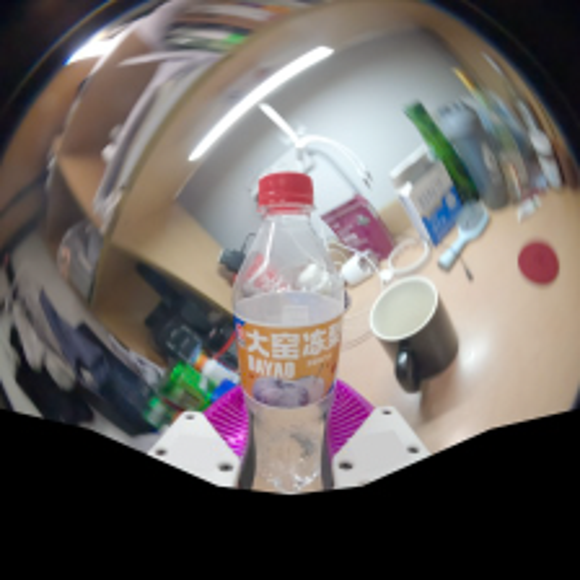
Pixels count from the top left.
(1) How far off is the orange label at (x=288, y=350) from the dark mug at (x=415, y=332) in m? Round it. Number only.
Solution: 0.17
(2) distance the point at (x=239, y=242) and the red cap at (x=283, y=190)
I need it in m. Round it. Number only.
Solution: 0.68
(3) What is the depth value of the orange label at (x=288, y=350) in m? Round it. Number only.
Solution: 0.09
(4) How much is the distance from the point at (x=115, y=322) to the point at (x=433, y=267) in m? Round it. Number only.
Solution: 0.91
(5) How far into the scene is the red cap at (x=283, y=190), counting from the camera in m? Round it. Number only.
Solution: 0.09
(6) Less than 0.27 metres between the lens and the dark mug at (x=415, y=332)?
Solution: Yep.
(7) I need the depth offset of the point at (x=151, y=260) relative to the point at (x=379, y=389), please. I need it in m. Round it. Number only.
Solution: 0.14
